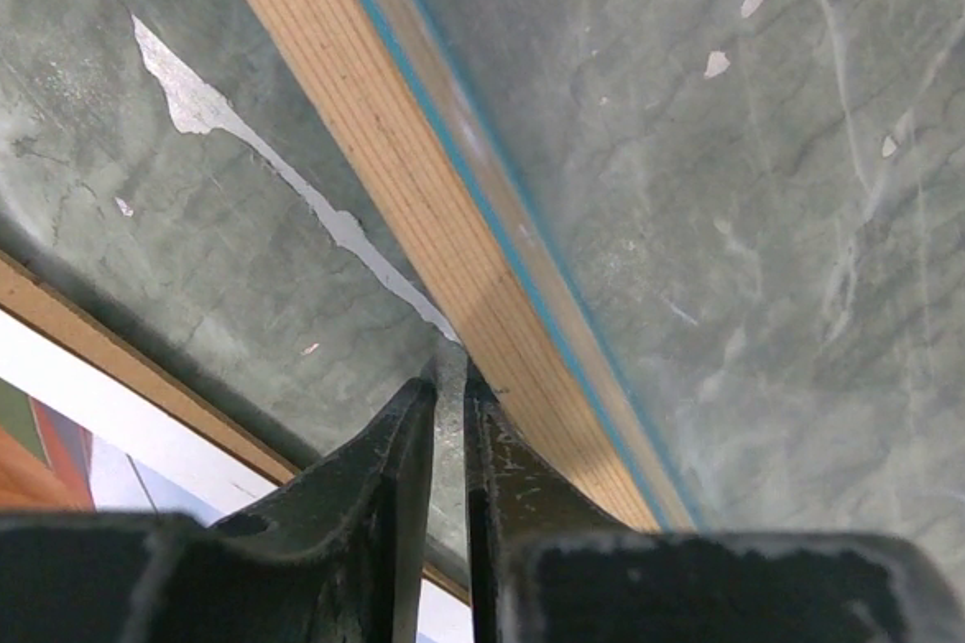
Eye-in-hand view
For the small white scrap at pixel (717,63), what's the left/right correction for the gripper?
Lining my fingers up with the small white scrap at pixel (717,63) takes a sideways move of 4.7 centimeters right.
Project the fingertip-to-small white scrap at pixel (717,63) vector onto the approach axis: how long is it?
Along the gripper's pointing direction, the small white scrap at pixel (717,63) lies ahead of the fingertips by 2.7 centimeters.
